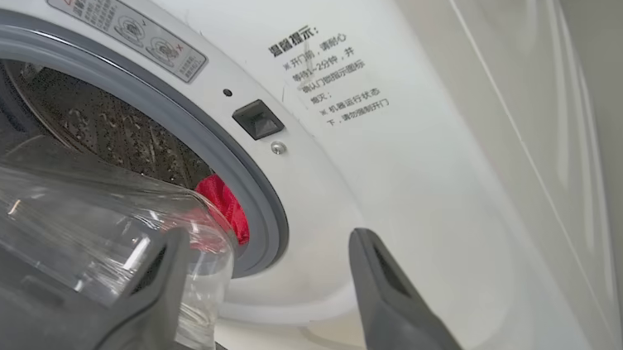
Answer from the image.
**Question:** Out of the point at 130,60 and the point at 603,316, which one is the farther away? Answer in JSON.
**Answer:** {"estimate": "point at 603,316"}

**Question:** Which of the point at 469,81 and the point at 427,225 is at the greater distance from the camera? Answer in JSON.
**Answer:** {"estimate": "point at 427,225"}

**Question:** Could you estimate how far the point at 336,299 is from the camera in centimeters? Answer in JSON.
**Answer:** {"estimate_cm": 37.8}

